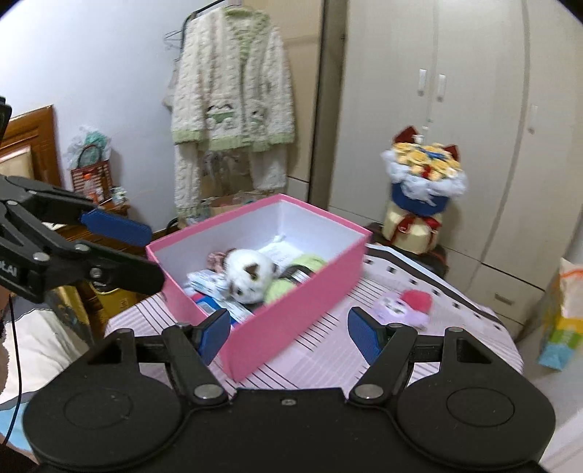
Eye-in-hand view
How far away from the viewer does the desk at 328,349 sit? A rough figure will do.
It's about 37cm away.
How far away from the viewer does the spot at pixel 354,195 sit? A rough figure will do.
It's about 110cm away.
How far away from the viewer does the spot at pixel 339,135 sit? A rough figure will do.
It's about 103cm away.
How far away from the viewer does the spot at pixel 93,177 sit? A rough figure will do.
It's about 102cm away.
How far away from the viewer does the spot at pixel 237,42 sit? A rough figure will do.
It's about 84cm away.
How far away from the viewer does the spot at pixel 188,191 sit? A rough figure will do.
It's about 109cm away.
